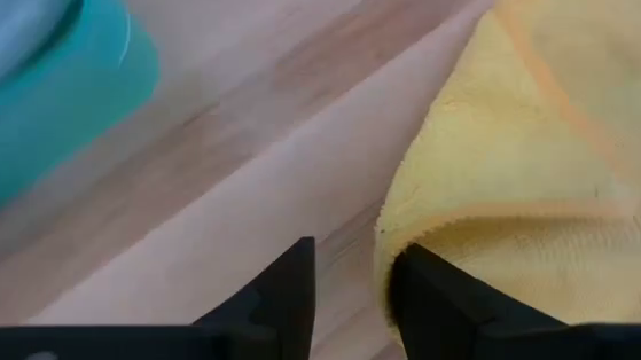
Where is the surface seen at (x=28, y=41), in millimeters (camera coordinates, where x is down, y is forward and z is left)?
(-51, 136, 109)

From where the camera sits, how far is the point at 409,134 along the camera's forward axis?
0.503ft

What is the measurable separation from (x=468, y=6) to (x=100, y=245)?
0.179 m

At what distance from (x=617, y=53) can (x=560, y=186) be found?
6.1 cm

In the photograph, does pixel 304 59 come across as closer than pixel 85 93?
No

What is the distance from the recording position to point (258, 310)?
62 mm

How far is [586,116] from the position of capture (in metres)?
0.152

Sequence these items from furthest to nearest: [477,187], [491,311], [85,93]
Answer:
[477,187]
[85,93]
[491,311]

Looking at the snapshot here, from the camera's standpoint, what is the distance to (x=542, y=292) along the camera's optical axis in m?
0.146

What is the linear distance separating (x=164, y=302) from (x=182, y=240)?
26 mm

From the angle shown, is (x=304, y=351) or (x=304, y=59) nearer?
(x=304, y=351)

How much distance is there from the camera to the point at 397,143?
0.153 metres

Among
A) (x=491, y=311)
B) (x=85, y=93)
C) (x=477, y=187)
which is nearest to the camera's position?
(x=491, y=311)

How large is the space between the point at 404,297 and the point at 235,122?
0.096 meters

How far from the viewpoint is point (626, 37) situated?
0.153 metres

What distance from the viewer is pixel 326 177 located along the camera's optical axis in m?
0.152

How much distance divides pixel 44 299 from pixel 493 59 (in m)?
0.205

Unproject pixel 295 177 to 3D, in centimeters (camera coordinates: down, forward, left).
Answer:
(-0.1, 15.1, 1.0)

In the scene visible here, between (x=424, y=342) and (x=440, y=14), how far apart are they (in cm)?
13.0

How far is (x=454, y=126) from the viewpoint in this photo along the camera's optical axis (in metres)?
0.145

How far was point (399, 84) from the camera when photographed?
0.153 meters

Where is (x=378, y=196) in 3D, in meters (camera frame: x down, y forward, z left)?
(0.007, 0.153, -0.024)

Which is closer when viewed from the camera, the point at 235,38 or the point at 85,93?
the point at 85,93
